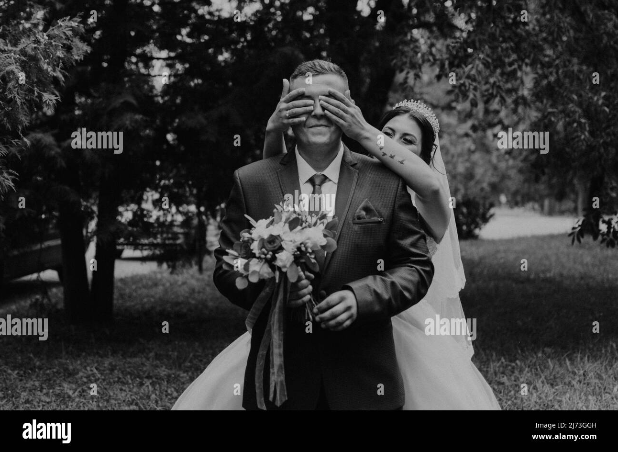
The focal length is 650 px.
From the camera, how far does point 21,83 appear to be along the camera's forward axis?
4118 millimetres

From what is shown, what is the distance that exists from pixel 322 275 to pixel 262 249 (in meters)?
0.37

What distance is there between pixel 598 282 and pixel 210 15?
7.29 meters

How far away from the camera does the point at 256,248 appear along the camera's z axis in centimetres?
231

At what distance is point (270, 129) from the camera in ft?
9.41

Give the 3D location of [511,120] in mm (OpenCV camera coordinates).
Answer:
(5096, -2654, 16448)

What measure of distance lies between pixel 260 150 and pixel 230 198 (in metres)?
4.54

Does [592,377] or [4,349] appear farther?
[4,349]

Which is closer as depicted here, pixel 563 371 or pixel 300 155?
pixel 300 155

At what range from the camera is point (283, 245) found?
7.50ft

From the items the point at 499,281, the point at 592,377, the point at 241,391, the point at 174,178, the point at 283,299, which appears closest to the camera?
the point at 283,299

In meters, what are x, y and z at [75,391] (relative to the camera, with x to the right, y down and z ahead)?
(-2.00, 1.42, 5.61)

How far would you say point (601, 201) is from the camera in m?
7.12

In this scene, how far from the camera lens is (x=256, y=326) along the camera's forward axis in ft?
8.80

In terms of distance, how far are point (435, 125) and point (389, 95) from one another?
621 centimetres

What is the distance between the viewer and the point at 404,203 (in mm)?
2652

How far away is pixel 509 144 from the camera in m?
8.92

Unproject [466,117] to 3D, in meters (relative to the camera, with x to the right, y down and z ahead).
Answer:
(2.62, -1.80, 10.85)

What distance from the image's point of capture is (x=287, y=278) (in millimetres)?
2420

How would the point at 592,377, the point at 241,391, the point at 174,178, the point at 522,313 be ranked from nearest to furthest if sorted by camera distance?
the point at 241,391 → the point at 592,377 → the point at 174,178 → the point at 522,313

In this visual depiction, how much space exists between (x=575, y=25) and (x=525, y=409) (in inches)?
161

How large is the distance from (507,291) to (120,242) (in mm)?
5829
